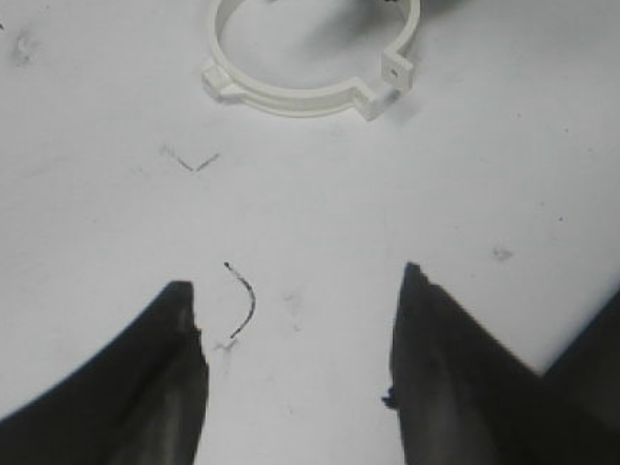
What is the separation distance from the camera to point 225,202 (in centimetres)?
39.7

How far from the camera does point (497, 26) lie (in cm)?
45.6

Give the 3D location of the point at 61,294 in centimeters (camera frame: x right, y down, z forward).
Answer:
(-13.0, 3.2, 37.2)

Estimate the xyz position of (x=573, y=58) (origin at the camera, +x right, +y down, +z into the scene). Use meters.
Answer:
(0.167, -0.111, 0.443)

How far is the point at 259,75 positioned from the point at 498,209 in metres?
0.167

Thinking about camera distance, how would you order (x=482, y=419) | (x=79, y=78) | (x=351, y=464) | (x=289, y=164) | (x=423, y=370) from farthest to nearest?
1. (x=79, y=78)
2. (x=289, y=164)
3. (x=351, y=464)
4. (x=423, y=370)
5. (x=482, y=419)

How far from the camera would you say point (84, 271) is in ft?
1.241

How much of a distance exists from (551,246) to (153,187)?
0.222 meters

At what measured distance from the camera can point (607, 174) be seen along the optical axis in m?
0.404

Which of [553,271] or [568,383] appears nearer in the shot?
[568,383]

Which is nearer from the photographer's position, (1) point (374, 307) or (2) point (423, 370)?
(2) point (423, 370)

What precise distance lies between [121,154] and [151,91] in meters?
0.048

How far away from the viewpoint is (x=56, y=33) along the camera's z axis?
45.4 centimetres

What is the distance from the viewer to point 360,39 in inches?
17.75

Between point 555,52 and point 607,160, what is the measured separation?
0.084 m

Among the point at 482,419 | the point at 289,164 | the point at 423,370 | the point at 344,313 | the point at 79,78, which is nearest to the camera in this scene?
the point at 482,419

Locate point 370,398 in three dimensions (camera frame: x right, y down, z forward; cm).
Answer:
(2.9, 7.9, 34.8)

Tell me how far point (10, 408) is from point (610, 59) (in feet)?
1.299

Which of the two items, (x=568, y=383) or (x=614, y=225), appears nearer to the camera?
(x=568, y=383)

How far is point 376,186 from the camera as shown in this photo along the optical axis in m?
0.401

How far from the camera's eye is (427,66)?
1.446 feet

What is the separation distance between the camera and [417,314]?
0.359 ft
